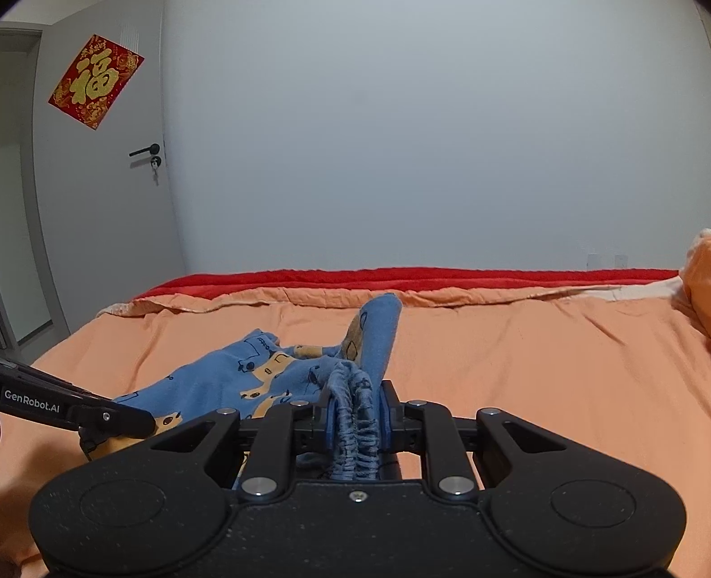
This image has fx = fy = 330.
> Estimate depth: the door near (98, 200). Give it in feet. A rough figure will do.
4
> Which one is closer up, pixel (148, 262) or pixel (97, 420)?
pixel (97, 420)
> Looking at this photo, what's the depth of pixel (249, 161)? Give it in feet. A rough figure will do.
4
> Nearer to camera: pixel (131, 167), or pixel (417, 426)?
pixel (417, 426)
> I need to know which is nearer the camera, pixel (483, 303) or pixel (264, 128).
pixel (483, 303)
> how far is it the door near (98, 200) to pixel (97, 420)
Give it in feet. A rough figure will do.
5
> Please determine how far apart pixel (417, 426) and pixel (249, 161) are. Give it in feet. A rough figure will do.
5
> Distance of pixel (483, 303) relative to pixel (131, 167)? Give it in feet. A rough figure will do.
5
